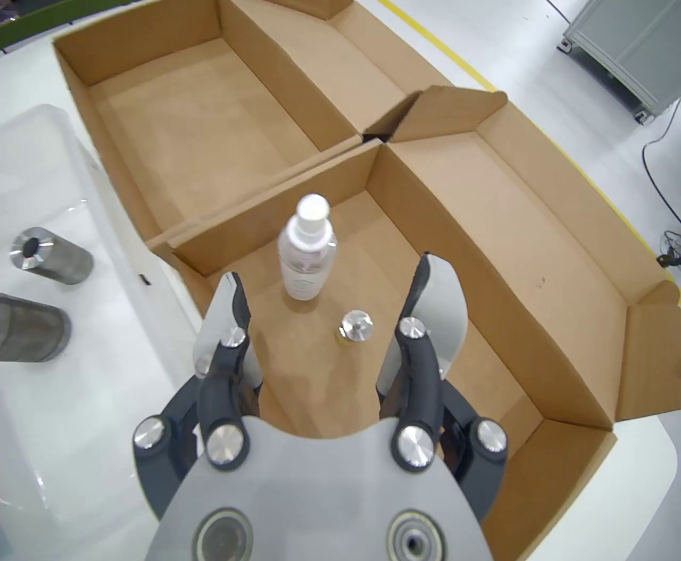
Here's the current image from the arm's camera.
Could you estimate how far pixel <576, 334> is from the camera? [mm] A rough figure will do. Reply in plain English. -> The distance between the camera and pixel <576, 334> comes out to 207 mm.
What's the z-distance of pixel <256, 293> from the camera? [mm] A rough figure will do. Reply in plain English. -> The camera sees pixel <256, 293> at a depth of 247 mm.
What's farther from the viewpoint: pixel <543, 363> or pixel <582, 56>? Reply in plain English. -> Measured from the camera, the farther of pixel <543, 363> and pixel <582, 56> is pixel <582, 56>.
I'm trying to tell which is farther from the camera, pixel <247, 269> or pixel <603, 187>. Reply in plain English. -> Between pixel <247, 269> and pixel <603, 187>, the object deeper in the scene is pixel <603, 187>.
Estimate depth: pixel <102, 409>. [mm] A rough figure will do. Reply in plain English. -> The scene depth at pixel <102, 409> is 205 mm.
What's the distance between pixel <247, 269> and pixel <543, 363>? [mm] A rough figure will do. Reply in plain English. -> Taking depth into account, pixel <247, 269> and pixel <543, 363> are 287 mm apart.
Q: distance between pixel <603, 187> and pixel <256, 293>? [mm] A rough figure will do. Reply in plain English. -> From pixel <603, 187> to pixel <256, 293> it is 1753 mm.
